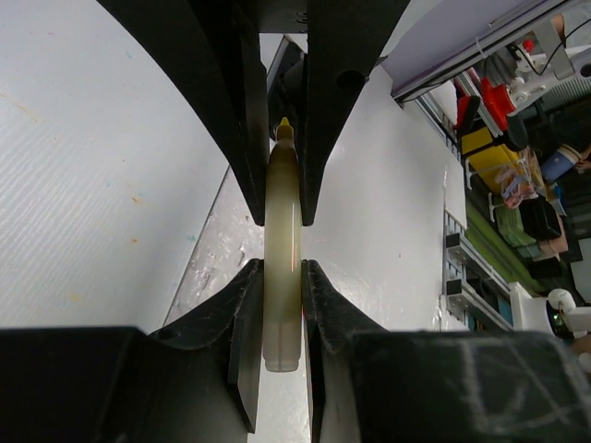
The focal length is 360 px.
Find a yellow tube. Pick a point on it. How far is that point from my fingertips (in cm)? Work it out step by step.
Where the fingertips would meet: at (283, 266), depth ~ 14.9 cm
Yellow tube: at (282, 313), depth ~ 12.4 cm
Ahead = object depth - fingertip depth = 12.4 - 14.9 = -2.5 cm
Right of the fingertips ~ 0.0 cm
Down from the fingertips ~ 1.4 cm
Total distance = sqrt(ahead**2 + right**2 + down**2) = sqrt((-2.5)**2 + 0.0**2 + 1.4**2) = 2.9 cm
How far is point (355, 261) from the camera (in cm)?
53.7
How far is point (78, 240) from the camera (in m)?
0.282
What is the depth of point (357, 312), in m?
0.086
